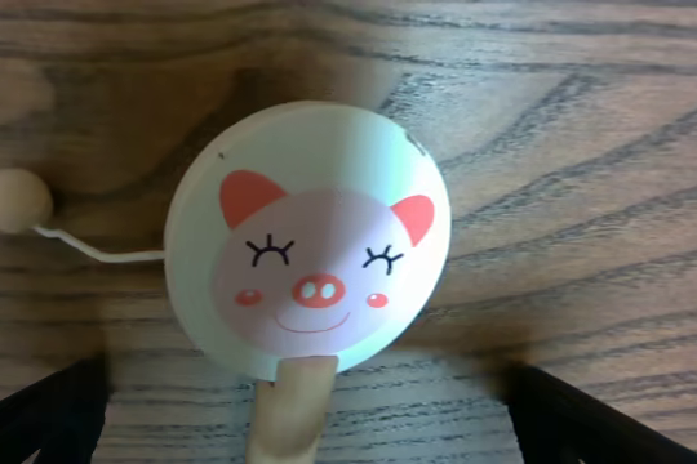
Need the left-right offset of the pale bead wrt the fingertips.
left: 5.7 centimetres
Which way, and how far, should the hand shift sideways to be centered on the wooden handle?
left: 0.3 centimetres
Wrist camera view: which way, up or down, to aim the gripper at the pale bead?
up
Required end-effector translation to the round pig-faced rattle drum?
right: 0.1 centimetres, up: 4.1 centimetres, back: 1.0 centimetres
